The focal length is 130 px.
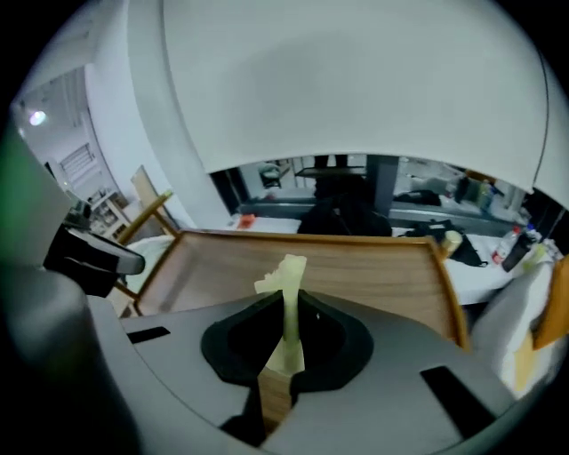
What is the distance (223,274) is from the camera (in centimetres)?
23.7

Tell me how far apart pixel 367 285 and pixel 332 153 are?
15.99 inches

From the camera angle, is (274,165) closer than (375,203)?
No

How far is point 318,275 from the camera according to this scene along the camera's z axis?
196 millimetres

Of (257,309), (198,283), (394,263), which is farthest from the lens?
(198,283)

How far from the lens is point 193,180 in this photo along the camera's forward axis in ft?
2.089

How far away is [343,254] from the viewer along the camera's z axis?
0.210m

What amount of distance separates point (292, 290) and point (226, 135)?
2.137 ft

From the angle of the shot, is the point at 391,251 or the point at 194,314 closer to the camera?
the point at 194,314

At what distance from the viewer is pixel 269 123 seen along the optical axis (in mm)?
407

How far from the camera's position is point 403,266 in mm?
164

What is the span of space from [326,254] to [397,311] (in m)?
0.133

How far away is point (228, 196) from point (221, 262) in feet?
2.407

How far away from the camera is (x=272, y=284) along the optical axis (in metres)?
0.124

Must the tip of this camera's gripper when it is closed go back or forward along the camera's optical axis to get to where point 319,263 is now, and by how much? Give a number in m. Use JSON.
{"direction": "forward", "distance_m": 0.103}

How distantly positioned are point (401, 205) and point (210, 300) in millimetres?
891

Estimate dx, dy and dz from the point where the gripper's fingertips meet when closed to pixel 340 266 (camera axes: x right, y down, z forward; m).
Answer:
(0.084, 0.009, 0.091)

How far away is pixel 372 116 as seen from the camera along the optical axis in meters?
0.288

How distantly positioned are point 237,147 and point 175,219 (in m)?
0.743

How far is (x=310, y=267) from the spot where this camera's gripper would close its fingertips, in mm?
111

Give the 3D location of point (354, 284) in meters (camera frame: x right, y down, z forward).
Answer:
(0.090, 0.083, 0.171)

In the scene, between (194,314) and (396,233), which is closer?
(194,314)

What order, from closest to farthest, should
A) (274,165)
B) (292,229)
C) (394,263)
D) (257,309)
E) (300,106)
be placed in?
(257,309), (394,263), (300,106), (292,229), (274,165)

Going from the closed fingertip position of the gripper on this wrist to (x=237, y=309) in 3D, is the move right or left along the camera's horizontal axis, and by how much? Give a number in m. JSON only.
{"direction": "left", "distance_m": 0.025}

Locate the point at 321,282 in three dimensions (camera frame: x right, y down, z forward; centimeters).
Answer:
(4.5, 8.2, 18.7)

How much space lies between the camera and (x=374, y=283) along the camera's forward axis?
0.533 feet

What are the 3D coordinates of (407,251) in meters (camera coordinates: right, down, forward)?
(0.191, 0.040, 0.177)
